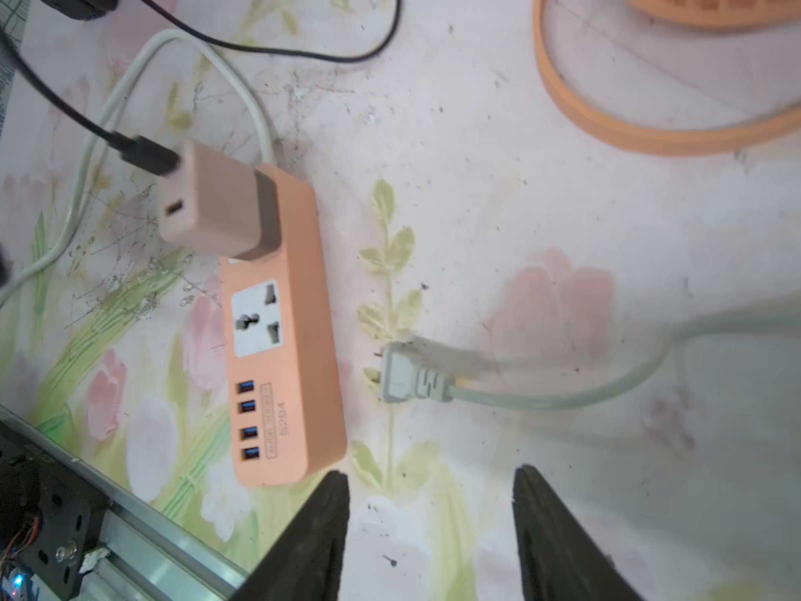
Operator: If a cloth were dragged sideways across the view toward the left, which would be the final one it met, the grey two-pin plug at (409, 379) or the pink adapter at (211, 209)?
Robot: the pink adapter
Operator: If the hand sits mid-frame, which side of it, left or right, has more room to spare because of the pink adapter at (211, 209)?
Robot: right
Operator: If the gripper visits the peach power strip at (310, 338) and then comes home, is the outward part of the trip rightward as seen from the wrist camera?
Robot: no
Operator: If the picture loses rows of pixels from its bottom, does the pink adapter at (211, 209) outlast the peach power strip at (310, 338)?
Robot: yes
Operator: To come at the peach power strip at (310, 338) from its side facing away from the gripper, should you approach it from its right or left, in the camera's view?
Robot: left
